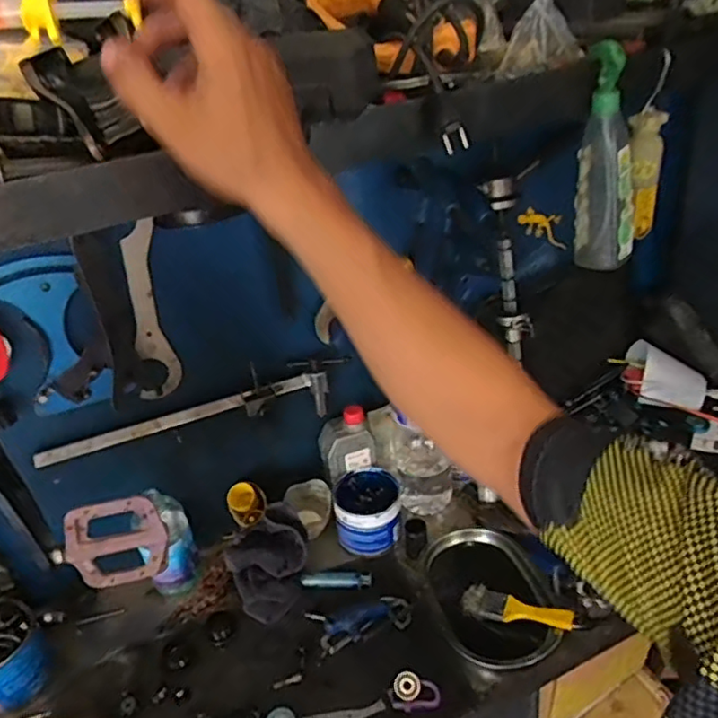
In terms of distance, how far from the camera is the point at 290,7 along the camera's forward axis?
0.537 meters

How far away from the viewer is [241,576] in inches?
32.89

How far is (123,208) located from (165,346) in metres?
0.316

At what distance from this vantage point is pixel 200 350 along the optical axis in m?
0.815

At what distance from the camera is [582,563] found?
13.33 inches

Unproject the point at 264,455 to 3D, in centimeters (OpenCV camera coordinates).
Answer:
(-15.0, 15.3, 94.7)

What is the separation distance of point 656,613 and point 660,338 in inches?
34.07

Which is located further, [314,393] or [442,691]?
[314,393]

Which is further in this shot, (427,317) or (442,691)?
(442,691)

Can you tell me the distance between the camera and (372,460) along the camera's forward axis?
36.63 inches

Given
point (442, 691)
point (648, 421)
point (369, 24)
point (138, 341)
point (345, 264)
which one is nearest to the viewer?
point (345, 264)

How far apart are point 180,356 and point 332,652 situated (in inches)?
16.96

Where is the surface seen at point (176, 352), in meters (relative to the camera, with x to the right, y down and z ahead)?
(-0.244, -0.009, 0.797)

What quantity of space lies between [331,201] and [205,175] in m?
0.077

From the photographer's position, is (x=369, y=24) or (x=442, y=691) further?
(x=442, y=691)

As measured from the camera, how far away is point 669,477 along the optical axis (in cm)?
31.8

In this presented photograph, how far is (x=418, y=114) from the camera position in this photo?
56.1 centimetres

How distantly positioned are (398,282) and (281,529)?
0.552 metres

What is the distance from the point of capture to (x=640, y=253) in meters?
1.125

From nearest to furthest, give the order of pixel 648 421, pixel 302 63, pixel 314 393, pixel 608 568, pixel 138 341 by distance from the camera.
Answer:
1. pixel 608 568
2. pixel 302 63
3. pixel 138 341
4. pixel 314 393
5. pixel 648 421

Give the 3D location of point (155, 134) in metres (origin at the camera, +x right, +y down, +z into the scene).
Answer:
(-0.118, -0.130, 0.346)

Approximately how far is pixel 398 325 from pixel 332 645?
0.541 meters

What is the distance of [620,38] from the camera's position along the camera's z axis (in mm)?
589
